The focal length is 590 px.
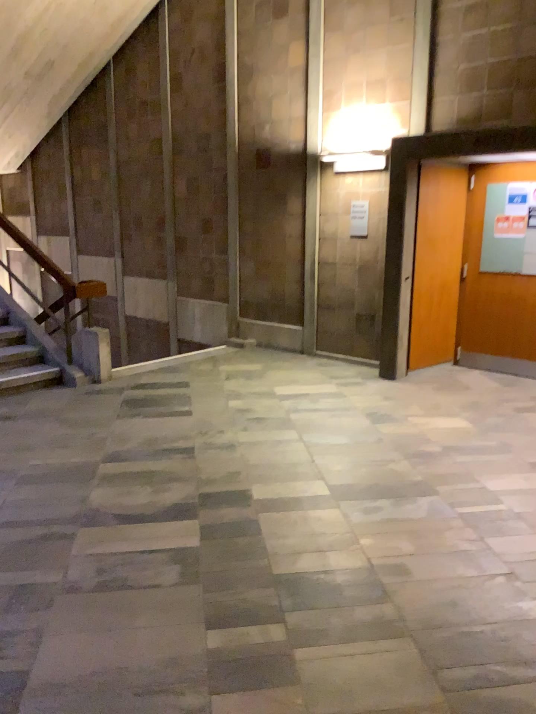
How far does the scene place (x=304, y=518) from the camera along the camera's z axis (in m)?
3.08

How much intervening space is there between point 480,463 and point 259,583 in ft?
6.23

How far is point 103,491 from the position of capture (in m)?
3.39

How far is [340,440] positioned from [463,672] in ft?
7.16

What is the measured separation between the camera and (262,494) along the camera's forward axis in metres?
3.38

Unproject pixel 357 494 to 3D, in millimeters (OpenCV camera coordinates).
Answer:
(513, 820, 3361)

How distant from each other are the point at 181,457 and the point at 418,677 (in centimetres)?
221

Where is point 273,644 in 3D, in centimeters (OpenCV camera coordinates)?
(2, 107, 216)

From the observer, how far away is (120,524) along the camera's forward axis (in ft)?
9.90

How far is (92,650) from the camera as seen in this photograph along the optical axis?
2127 mm

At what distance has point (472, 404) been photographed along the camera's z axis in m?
4.95

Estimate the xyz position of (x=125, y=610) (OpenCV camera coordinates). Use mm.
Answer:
(-558, 1034, 2342)

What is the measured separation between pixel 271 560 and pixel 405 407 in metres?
2.47

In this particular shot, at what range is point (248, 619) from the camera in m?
2.30

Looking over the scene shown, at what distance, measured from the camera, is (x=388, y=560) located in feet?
8.82

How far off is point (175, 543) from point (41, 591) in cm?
63

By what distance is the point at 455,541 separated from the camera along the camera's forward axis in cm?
285
